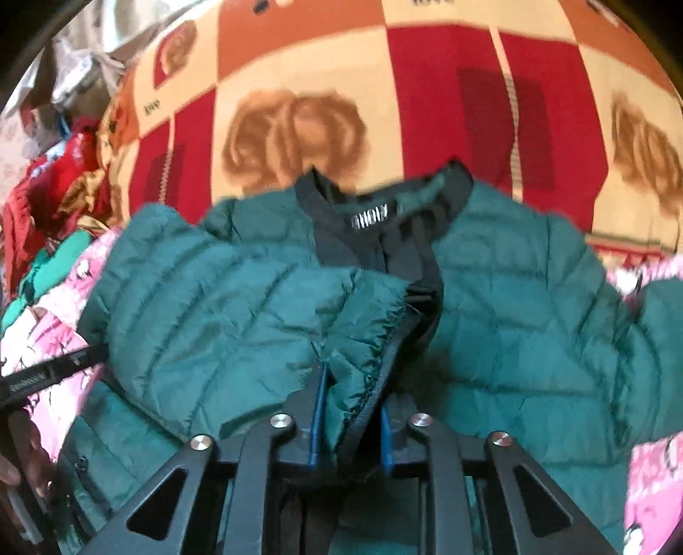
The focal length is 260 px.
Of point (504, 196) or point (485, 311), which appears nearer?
point (485, 311)

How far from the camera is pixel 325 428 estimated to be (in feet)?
0.279

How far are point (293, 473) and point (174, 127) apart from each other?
1.616 feet

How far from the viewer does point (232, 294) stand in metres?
0.183

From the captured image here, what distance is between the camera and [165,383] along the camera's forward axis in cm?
14.1

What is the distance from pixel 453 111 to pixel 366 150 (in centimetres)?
10.5

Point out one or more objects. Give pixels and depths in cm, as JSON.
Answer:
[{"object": "green puffer jacket", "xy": [512, 325], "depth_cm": 16.4}]

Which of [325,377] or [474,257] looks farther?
[474,257]

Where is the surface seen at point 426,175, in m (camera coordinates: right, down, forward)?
(0.087, -0.123, 0.236)

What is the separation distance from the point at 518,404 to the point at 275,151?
0.337m

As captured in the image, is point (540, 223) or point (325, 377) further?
point (540, 223)

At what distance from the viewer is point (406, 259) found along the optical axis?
0.685 ft

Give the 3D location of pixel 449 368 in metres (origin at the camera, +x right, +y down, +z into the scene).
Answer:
(0.069, 0.044, 0.154)

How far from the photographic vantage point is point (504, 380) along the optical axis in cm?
13.8

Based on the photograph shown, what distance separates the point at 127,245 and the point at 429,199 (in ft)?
0.970

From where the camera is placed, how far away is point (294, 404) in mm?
85

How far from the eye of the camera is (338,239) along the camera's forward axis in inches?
9.48

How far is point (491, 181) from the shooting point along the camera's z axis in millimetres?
222
